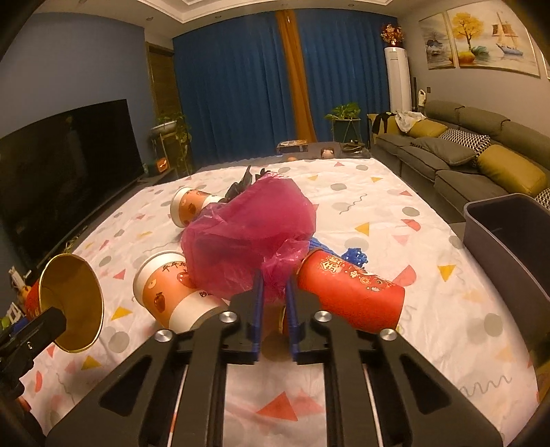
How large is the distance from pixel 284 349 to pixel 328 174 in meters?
0.403

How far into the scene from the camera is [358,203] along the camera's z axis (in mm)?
343

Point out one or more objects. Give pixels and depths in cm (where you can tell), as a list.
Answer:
- pink plastic bag [248, 237]: 13.4 cm
- white-and-orange cup [172, 292]: 15.0 cm
- grey bin [509, 241]

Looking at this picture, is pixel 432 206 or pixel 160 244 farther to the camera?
pixel 432 206

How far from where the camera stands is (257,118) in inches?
112.33

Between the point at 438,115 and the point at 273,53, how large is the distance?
2346 mm

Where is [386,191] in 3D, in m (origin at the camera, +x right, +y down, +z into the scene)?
(0.217, -0.064, 0.368)

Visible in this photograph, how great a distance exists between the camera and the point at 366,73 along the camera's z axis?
7.694 ft

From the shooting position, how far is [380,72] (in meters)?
2.297

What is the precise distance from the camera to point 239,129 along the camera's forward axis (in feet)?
9.673

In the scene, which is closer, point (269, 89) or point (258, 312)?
point (258, 312)

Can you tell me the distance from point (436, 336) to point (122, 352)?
0.306 meters

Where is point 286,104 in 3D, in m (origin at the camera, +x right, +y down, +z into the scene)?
(0.179, -1.730, 2.726)

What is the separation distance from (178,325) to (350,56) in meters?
3.494

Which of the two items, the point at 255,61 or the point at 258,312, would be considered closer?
the point at 258,312

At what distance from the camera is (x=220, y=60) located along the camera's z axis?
2.377 m

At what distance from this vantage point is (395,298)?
0.404ft

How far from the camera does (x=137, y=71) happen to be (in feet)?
5.258
